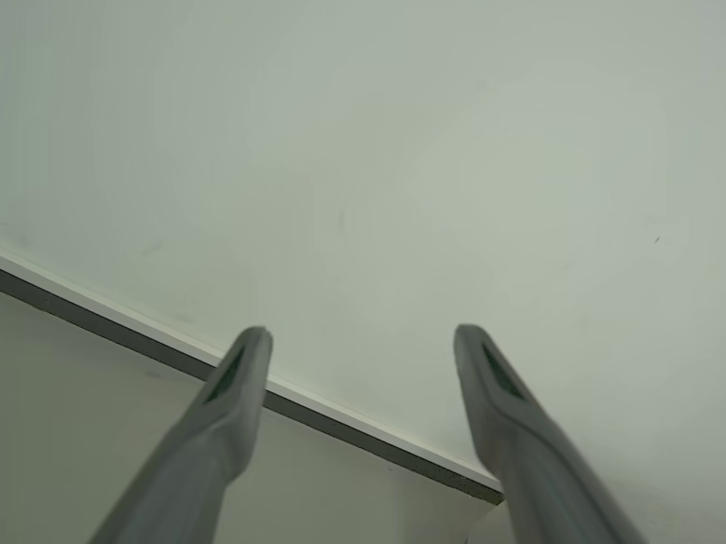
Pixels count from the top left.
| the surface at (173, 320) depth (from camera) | 716 mm. |
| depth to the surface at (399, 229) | 658 mm. |
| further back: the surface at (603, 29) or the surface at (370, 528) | The surface at (370, 528). |
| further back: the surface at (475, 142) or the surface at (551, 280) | The surface at (551, 280). |
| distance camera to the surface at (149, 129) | 580 mm. |
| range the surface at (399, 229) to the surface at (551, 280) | 253 mm. |
